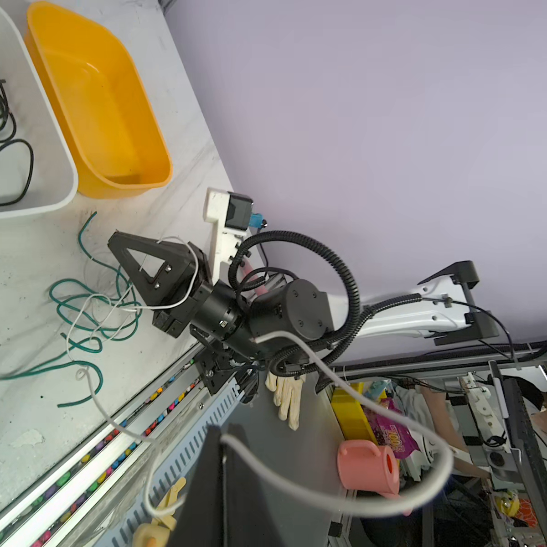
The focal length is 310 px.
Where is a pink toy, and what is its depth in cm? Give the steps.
Pixel: (368, 464)
Edge pixels: (338, 469), (399, 469)
Size in the image = 399 − 338 = 61 px
Real size ≈ 14.4 cm
Distance from the camera = focal length × real size ÷ size in the image = 310 × 14.4 ÷ 61 = 73.2 cm
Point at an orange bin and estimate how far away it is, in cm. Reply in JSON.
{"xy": [85, 65], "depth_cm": 49.6}
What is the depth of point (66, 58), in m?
0.471
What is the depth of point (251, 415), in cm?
58.5
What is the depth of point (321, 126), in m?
0.692
